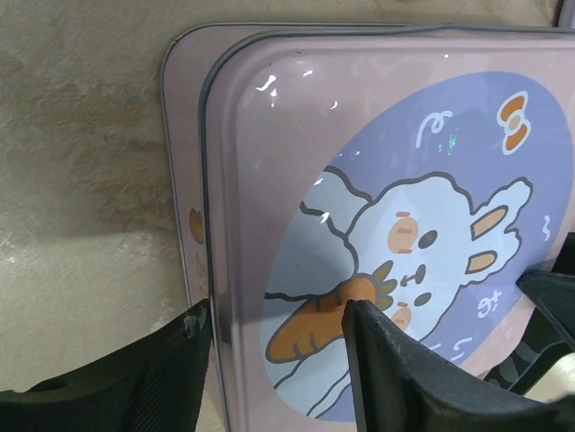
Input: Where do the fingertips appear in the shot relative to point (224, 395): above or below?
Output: above
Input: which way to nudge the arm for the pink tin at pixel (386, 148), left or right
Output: right
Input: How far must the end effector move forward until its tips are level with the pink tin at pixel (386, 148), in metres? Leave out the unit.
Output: 0.028
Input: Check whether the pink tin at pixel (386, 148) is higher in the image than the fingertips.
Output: yes
